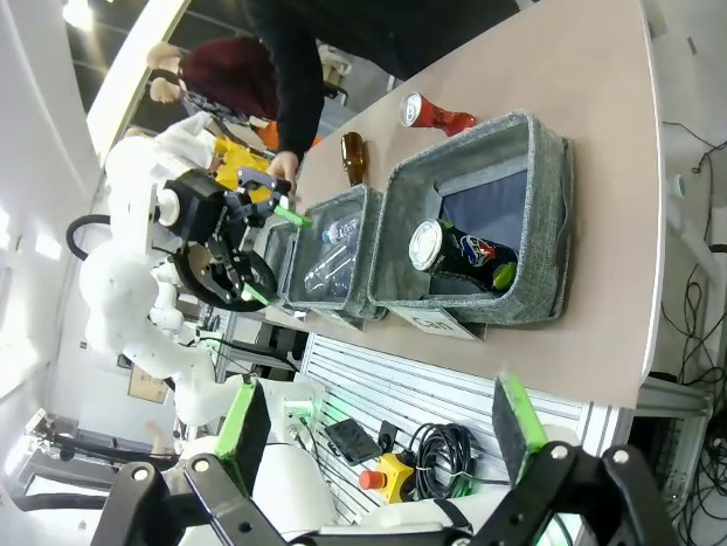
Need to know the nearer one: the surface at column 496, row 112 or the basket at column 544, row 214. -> basket at column 544, row 214
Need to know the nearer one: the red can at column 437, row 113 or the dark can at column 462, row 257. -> dark can
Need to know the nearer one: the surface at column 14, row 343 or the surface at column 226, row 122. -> surface at column 226, row 122
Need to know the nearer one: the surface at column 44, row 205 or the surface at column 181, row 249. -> surface at column 181, row 249
